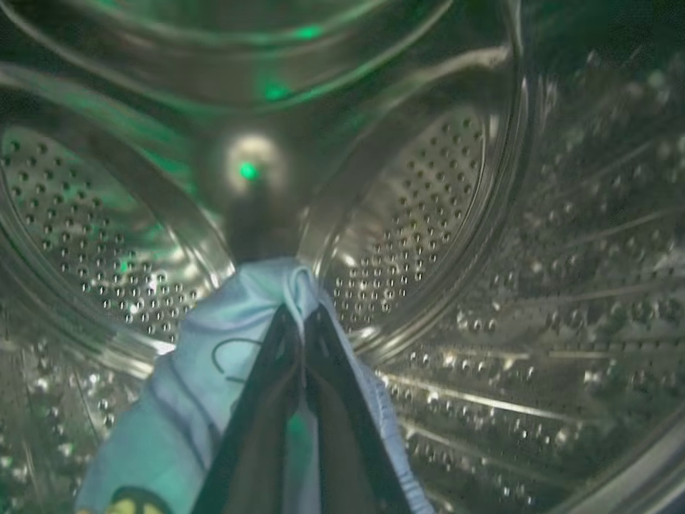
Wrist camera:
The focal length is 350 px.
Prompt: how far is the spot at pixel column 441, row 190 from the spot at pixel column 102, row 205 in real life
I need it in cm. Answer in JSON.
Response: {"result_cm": 33}

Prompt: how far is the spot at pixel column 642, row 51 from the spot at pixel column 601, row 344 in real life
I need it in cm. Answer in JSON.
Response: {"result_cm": 19}

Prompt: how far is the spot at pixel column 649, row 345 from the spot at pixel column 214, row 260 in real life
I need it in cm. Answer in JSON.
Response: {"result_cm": 34}

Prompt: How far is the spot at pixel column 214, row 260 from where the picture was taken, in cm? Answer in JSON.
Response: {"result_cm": 34}

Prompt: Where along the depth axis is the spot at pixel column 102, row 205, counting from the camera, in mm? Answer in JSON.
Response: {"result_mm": 313}

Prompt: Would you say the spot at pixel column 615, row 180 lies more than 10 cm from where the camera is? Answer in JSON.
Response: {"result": true}

